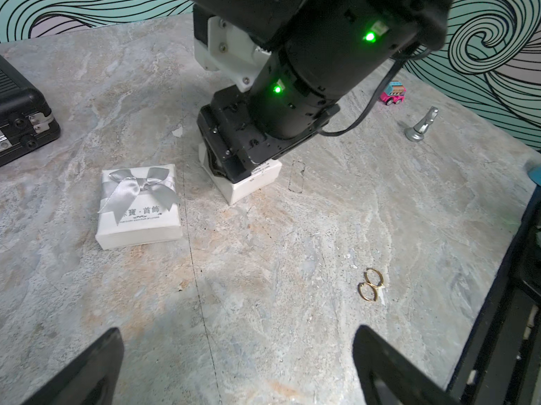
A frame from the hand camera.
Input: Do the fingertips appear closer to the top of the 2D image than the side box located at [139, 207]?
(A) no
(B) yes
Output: A
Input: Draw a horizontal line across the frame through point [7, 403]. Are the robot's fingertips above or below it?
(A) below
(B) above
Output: B
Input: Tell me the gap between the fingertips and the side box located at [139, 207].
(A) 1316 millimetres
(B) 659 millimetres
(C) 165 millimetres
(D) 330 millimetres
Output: C
